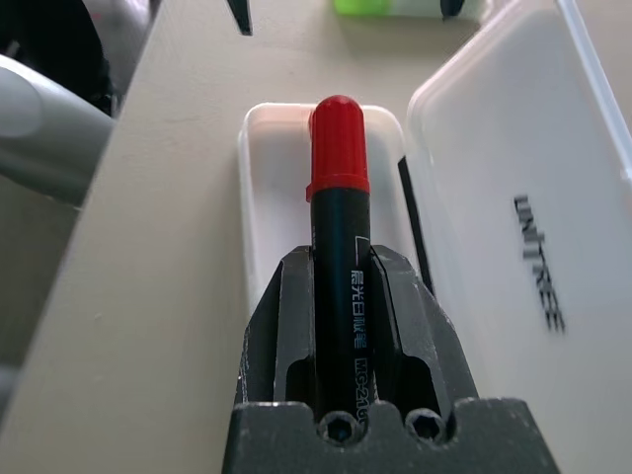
1. From where this photo was taken, how far away is the marker at (340, 228)?
A) 39cm
B) 6cm
C) 11cm
D) 21cm
C
2. Estimate the distance from the camera to point (39, 132).
A) 31cm
B) 60cm
A
3. Estimate how far from the lens point (155, 264) is.
A) 31cm
B) 17cm
C) 10cm
B
4. Which of point (508, 152) and point (199, 258) is the camera farther from?
A) point (199, 258)
B) point (508, 152)
A
5. i need the depth for point (490, 295)
A) 68cm
B) 33cm
C) 16cm
D) 8cm
C
6. closest to cam between point (578, 193) and point (45, 97)?
A) point (45, 97)
B) point (578, 193)
B
7. Let me check the distance from the marker at (340, 228) to point (490, 295).
A) 23cm
B) 5cm
C) 14cm
D) 8cm
D
